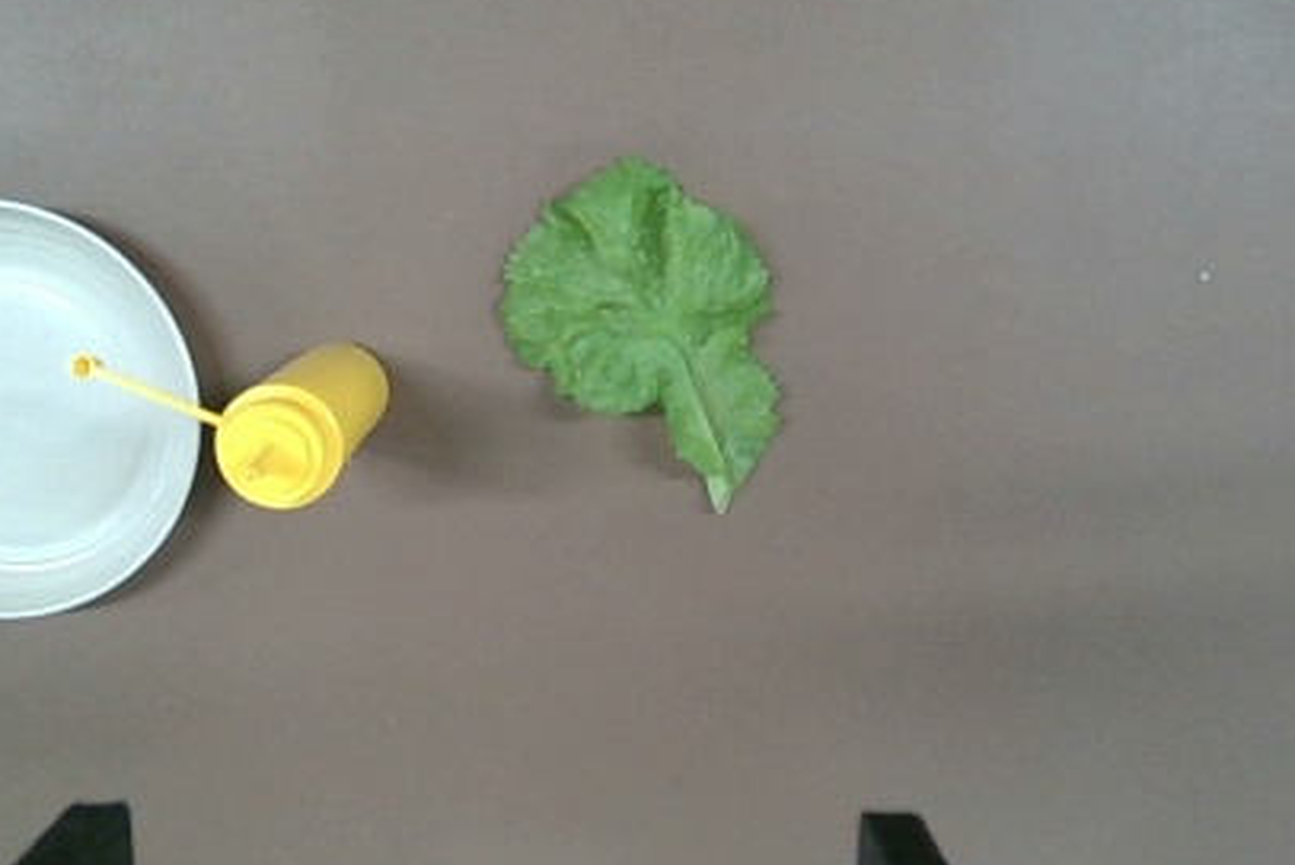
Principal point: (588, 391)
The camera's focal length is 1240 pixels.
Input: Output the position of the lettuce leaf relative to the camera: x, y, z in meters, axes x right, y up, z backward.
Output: (0.021, 0.047, -0.573)
